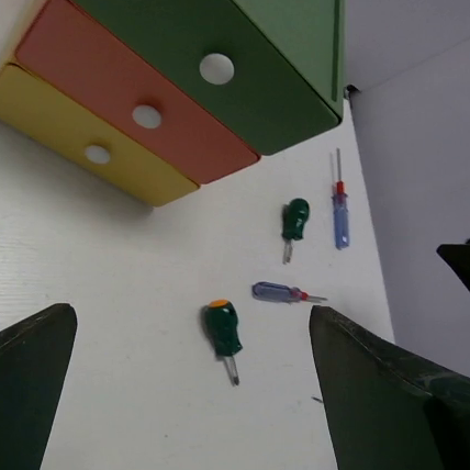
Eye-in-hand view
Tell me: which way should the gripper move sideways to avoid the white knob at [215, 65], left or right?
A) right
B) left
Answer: B
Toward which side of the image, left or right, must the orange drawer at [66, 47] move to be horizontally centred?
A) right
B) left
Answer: A
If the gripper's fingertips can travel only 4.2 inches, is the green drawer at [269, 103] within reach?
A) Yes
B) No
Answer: B
